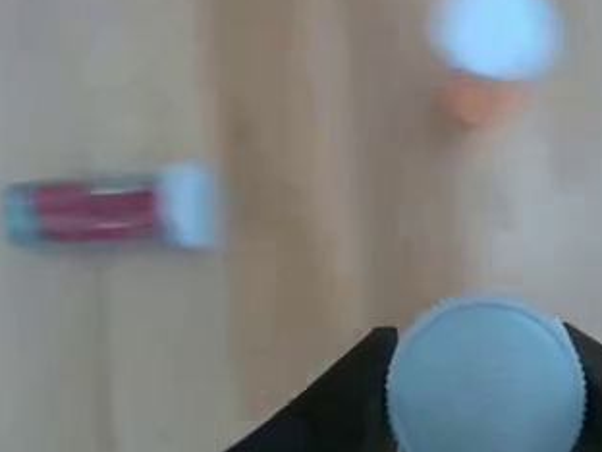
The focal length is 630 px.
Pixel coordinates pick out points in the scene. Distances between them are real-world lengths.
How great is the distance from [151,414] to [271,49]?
0.13m

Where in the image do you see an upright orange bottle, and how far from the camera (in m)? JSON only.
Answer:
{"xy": [494, 35], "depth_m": 0.149}

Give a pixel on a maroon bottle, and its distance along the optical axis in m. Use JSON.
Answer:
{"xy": [101, 209], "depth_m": 0.215}

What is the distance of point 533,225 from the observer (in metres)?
0.20

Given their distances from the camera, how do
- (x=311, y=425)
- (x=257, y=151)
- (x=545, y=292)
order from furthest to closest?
(x=257, y=151) → (x=545, y=292) → (x=311, y=425)

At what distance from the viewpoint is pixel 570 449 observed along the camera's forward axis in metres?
0.08

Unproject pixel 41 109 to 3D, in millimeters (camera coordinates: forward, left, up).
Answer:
(234, 88, 40)

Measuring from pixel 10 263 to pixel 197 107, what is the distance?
0.08 metres

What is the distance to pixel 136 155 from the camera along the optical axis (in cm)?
22.7

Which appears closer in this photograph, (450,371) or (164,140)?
(450,371)

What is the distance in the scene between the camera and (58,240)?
0.22m

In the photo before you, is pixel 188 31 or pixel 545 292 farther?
pixel 188 31

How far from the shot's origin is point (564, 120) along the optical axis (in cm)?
20.3

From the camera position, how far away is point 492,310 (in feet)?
0.26

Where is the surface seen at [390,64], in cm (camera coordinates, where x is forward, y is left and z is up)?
(21.5, -3.2, 5.5)

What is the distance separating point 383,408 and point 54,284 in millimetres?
171

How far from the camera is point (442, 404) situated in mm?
80

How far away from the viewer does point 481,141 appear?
0.681 ft

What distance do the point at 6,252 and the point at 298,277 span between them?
0.10 metres
